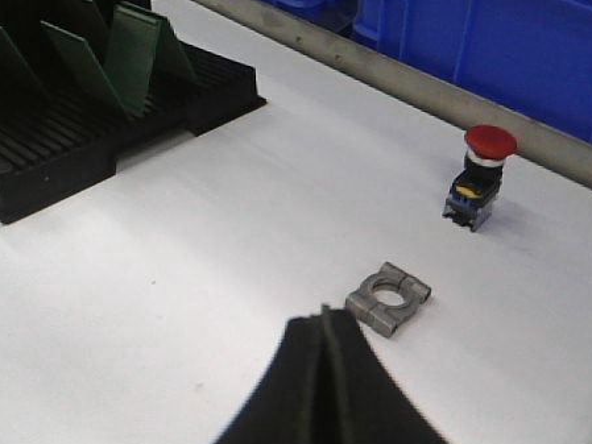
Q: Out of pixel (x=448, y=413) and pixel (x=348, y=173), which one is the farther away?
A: pixel (x=348, y=173)
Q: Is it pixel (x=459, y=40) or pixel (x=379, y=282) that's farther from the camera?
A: pixel (x=459, y=40)
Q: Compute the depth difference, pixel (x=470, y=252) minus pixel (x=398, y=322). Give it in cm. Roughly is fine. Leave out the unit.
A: 7
